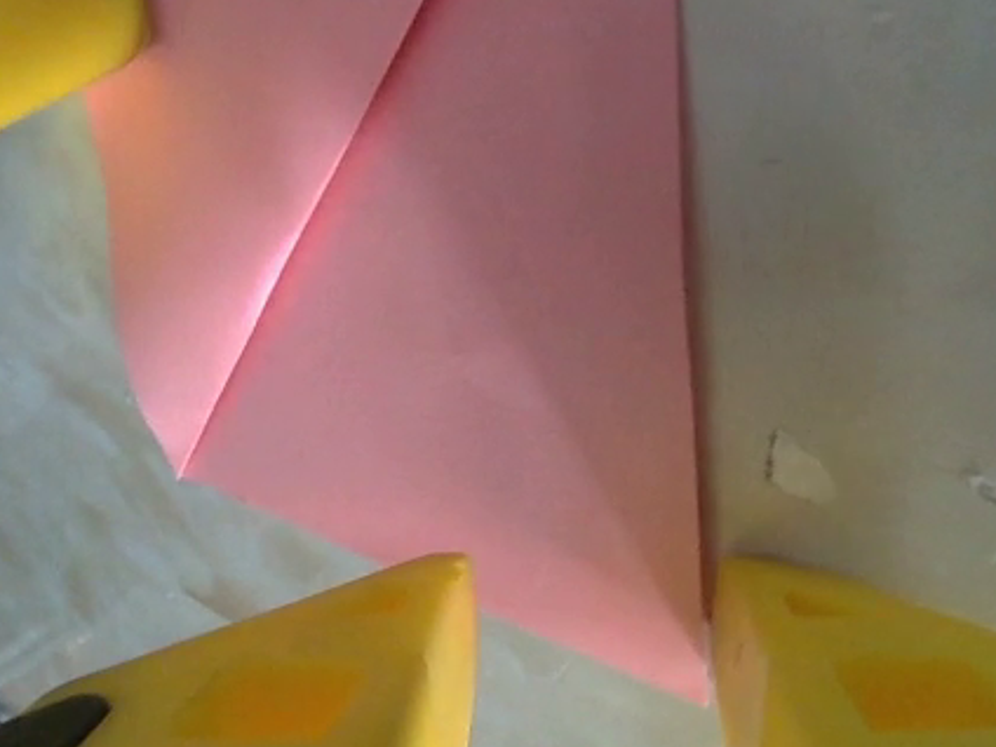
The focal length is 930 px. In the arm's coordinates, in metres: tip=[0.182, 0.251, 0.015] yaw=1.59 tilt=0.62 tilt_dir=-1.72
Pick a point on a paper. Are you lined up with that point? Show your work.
Paper: pixel (398, 294)
Going straight down, the gripper lands at: (636, 565)
Offset right in the picture ≈ -0.032 m
Offset up in the picture ≈ 0.024 m
Picture right, in the arm's axes = (cos(yaw), sin(yaw)) = (cos(1.59), sin(1.59)) = (-0.019, 1.000)
Picture up, in the arm's axes = (-sin(yaw), cos(yaw)) = (-1.000, -0.019)
Move = offset right · picture right + offset up · picture up = -0.032 · (-0.019, 1.000) + 0.024 · (-1.000, -0.019) = (-0.023, -0.032) m
New position = tip + move = (0.182, 0.251) + (-0.023, -0.032) = (0.159, 0.219) m
Distance to move = √((-0.023)² + (-0.032)²) = 0.039 m
Lined up (within 0.02 m)? 0.039 ≥ 0.02, so no
